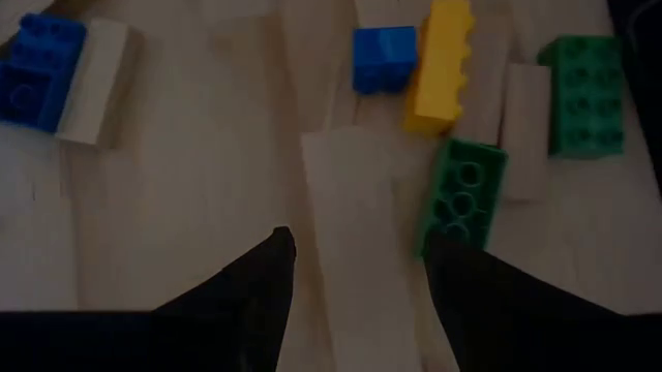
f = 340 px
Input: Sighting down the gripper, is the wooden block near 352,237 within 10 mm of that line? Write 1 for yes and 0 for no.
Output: 0
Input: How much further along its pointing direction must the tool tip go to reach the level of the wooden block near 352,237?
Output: Around 2.8 in to go.
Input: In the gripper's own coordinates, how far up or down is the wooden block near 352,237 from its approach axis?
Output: Move the gripper 1.3 in down.
